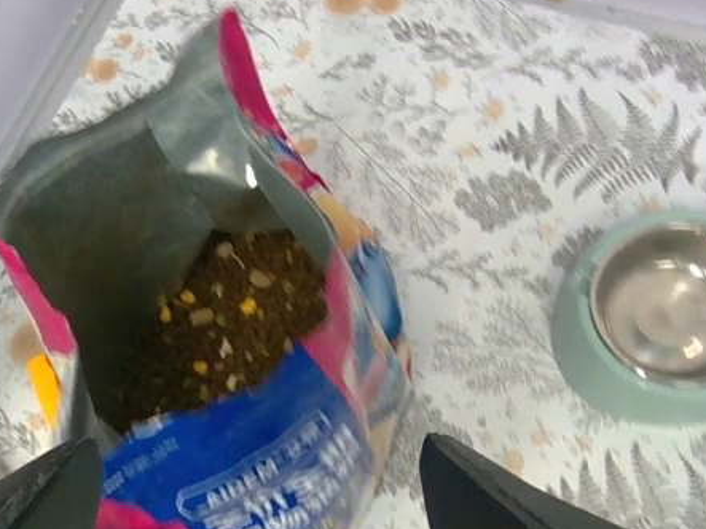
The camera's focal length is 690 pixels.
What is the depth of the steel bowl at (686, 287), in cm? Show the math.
Real size: about 11.4 cm
Edge pixels: (687, 223), (687, 384)
Apparent size = 384 - 223 = 161 px
Depth = focal length * real size / apparent size = 690 * 11.4 / 161 = 48.9 cm
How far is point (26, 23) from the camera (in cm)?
75.2
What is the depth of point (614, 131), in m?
0.561
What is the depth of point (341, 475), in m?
0.329
